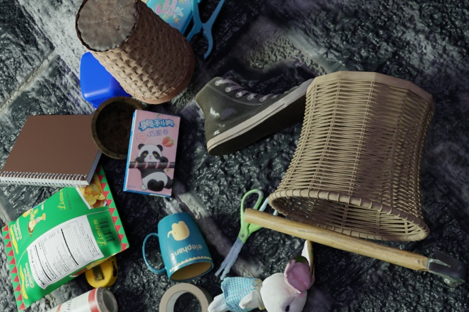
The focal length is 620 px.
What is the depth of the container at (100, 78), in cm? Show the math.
Opposite edges: (86, 52), (128, 96)
Actual size parallel to the image plane ≈ 12.3 cm
Size in pixels = √((128 - 86)² + (96 - 52)²) = 61 px
Distance = focal length · actual size / size in pixels = 620 · 12.3 / 61 = 125.0 cm
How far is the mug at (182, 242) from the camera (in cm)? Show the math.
Opposite edges: (142, 255), (211, 255)
Actual size parallel to the image plane ≈ 12.0 cm
Size in pixels = 211 - 142 = 69 px
Distance = focal length · actual size / size in pixels = 620 · 12.0 / 69 = 107.8 cm
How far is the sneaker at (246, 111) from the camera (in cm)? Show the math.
Opposite edges: (194, 98), (305, 98)
Actual size parallel to the image plane ≈ 19.4 cm
Size in pixels = 305 - 194 = 111 px
Distance = focal length · actual size / size in pixels = 620 · 19.4 / 111 = 108.4 cm
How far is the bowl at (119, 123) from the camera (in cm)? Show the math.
Opposite edges: (129, 96), (108, 156)
Actual size parallel to the image plane ≈ 12.2 cm
Size in pixels = √((129 - 108)² + (156 - 96)²) = 64 px
Distance = focal length · actual size / size in pixels = 620 · 12.2 / 64 = 118.2 cm
